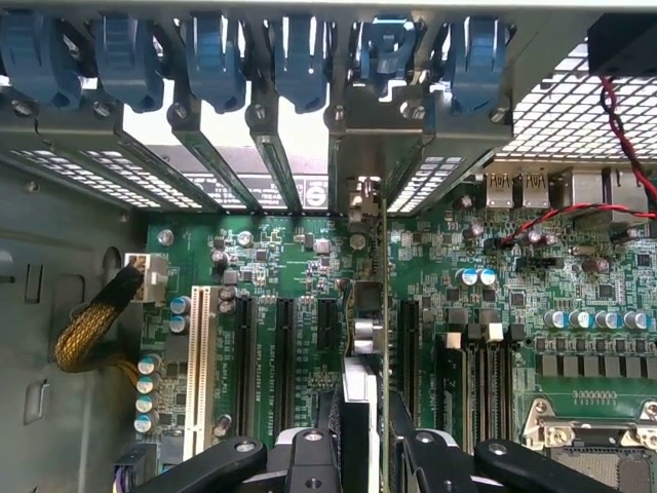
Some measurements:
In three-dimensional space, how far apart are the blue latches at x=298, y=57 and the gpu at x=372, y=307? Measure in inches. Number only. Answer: 3.6
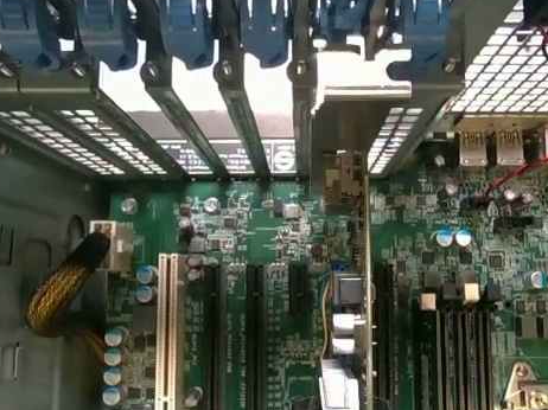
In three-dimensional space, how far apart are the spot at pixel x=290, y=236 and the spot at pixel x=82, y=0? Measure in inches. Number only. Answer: 5.6
